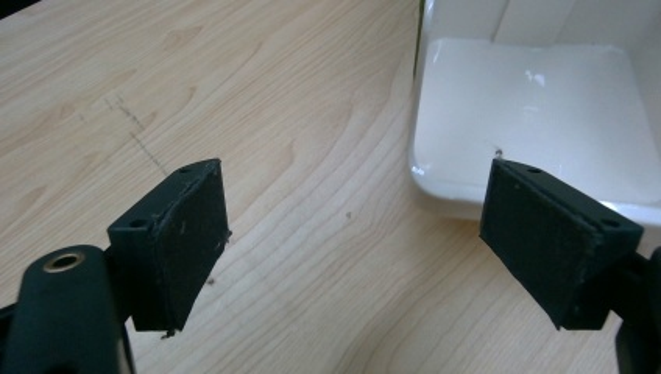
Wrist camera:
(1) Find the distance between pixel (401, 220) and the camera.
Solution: 17.8 cm from the camera.
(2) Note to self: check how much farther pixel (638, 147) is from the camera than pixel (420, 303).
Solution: Looks like 2.9 cm.
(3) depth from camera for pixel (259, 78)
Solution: Somewhere near 24.5 cm.
